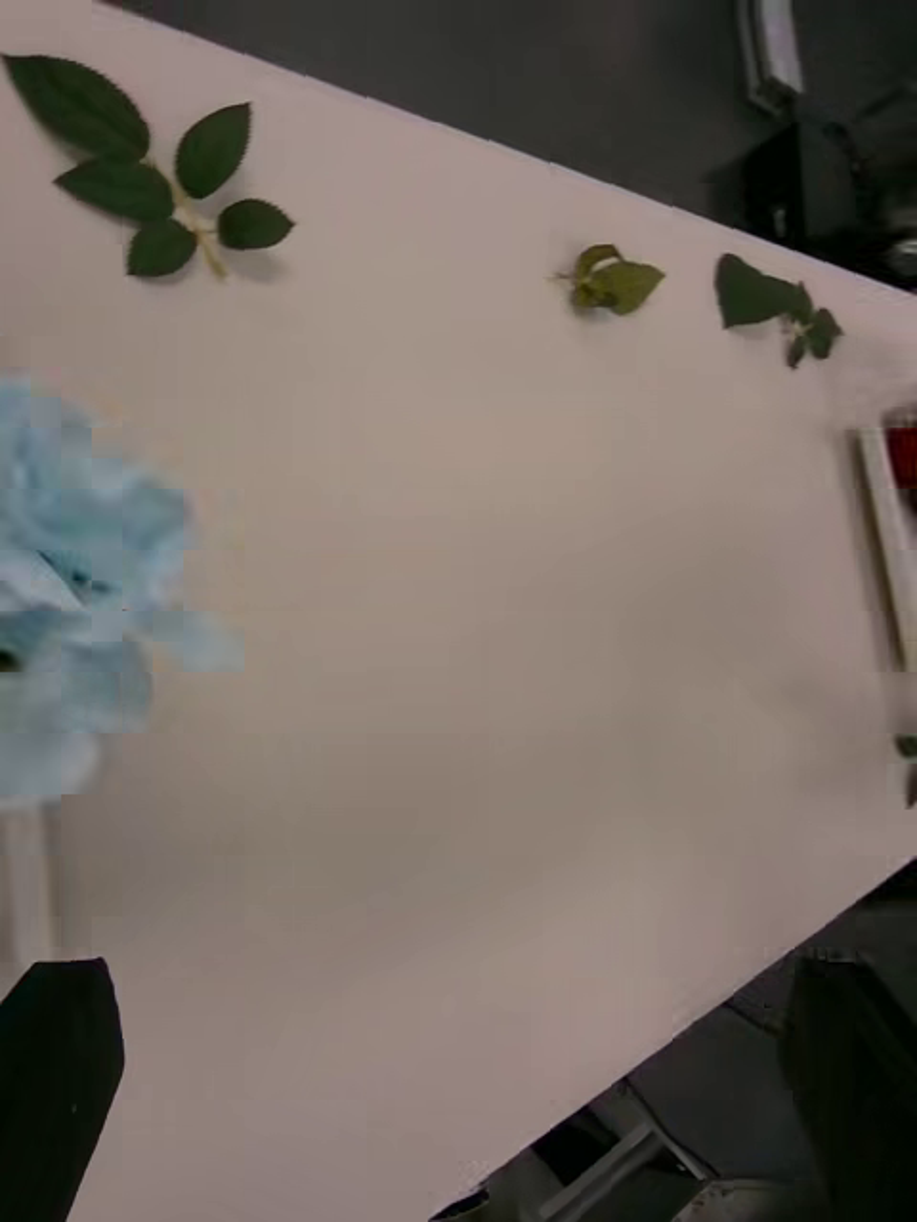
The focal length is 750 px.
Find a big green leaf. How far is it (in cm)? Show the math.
Location: (75, 104)
Edges: (59, 136), (93, 69)
Size in the image = √((93 − 59)² + (136 − 69)²) = 75 px
Real size ≈ 4.1 cm
Depth = focal length × real size ÷ size in the image = 750 × 4.1 ÷ 75 = 41.0 cm
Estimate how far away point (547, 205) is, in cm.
61.6
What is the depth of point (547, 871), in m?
0.533
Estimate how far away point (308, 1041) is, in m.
0.416
